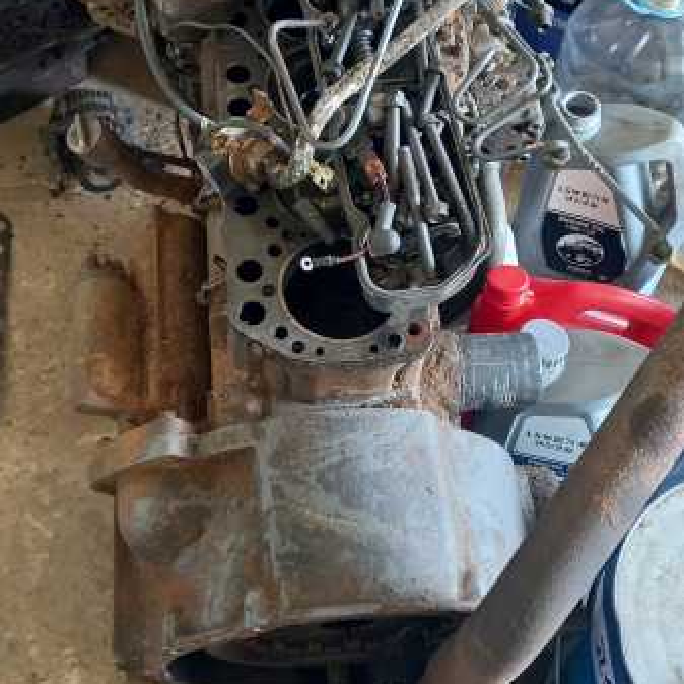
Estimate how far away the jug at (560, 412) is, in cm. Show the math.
Edges: (623, 336), (519, 465)
Real size ≈ 19.1 cm
Size in pixels = √((623 - 519)² + (465 - 336)²) = 166 px
Focal length ≈ 1050 px
Depth = focal length · real size / size in pixels = 1050 · 19.1 / 166 = 120.8 cm
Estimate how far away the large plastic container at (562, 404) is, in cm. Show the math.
Edges: (621, 336), (517, 464)
Real size ≈ 19.0 cm
Size in pixels = √((621 - 517)² + (464 - 336)²) = 165 px
Depth = focal length · real size / size in pixels = 1050 · 19.0 / 165 = 120.9 cm
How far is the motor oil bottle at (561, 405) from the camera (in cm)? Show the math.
Edges: (616, 335), (515, 462)
Real size ≈ 18.8 cm
Size in pixels = √((616 - 515)² + (462 - 335)²) = 162 px
Depth = focal length · real size / size in pixels = 1050 · 18.8 / 162 = 121.9 cm
